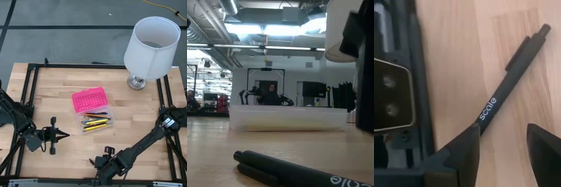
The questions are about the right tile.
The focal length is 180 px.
Prompt: State the distance between the gripper fingertips and the black pen seen at (512, 81). Tell me briefly.
Response: About 4.1 cm straight-line.

